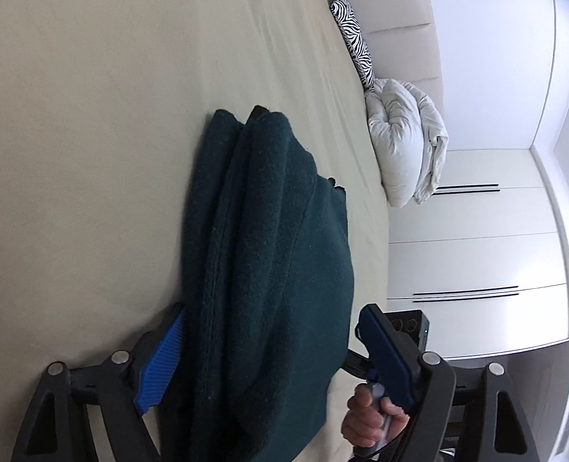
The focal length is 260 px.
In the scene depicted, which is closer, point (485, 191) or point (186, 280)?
point (186, 280)

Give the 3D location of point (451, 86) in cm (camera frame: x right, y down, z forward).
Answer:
(132.6, -114.4, 145.1)

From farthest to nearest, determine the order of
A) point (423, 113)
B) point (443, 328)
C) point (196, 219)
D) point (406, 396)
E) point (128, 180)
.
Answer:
1. point (443, 328)
2. point (423, 113)
3. point (196, 219)
4. point (128, 180)
5. point (406, 396)

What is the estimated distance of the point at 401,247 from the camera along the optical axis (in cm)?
210.2

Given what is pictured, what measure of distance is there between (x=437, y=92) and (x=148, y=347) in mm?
2158

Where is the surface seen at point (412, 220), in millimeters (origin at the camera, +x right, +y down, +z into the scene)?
(1174, -99, 2133)

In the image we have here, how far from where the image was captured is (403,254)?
206.4 centimetres

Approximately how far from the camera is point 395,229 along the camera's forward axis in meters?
2.179

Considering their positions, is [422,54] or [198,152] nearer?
[198,152]

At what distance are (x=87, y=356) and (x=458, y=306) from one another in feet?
7.427

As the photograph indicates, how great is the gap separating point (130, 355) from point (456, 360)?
2.249 m

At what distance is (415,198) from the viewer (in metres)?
1.525

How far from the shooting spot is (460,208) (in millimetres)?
1927

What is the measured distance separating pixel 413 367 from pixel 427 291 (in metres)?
2.177

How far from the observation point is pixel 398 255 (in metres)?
2.085

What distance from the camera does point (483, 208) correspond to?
1.803 meters

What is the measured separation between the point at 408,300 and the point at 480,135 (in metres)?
1.738

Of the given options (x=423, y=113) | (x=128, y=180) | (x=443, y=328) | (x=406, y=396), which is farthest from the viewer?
(x=443, y=328)

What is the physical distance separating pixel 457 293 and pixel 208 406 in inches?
87.76

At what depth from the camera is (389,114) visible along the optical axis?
118.3 centimetres

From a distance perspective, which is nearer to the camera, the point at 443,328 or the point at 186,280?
the point at 186,280

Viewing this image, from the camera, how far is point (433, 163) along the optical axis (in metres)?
1.233

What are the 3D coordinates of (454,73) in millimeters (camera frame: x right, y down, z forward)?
(1293, -1198, 1333)
